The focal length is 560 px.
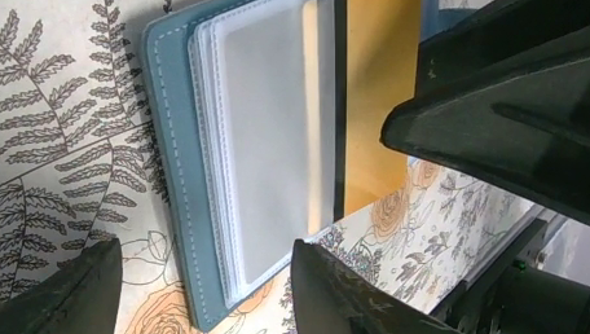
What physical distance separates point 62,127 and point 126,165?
0.022m

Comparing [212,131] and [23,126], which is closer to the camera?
[23,126]

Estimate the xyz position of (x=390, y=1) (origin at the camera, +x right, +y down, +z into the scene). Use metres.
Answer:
(0.031, -0.056, 0.198)

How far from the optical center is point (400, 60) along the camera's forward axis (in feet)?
0.690

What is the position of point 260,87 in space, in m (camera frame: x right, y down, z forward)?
(-0.011, -0.024, 0.168)

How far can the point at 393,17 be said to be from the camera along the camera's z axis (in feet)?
0.661

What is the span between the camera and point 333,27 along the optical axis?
181mm

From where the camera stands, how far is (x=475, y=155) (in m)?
0.191

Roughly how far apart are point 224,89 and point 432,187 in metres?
0.196

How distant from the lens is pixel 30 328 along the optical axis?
79mm

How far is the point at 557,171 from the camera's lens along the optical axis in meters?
0.194

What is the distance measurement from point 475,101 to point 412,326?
0.357 feet

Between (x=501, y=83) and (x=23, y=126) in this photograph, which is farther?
(x=501, y=83)

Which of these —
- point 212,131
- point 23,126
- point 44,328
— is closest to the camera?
point 44,328

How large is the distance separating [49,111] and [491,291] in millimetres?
403

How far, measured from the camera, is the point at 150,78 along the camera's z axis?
0.449 ft

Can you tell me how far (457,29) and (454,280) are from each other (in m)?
0.234

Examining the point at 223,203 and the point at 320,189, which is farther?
the point at 320,189

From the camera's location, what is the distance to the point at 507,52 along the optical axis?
21.9cm

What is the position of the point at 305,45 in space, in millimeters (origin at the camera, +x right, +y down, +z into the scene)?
(3, -37, 177)

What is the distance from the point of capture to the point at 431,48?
21.6 centimetres

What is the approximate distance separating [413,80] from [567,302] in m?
0.302

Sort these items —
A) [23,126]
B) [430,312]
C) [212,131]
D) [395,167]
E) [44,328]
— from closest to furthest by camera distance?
[44,328] < [23,126] < [212,131] < [395,167] < [430,312]
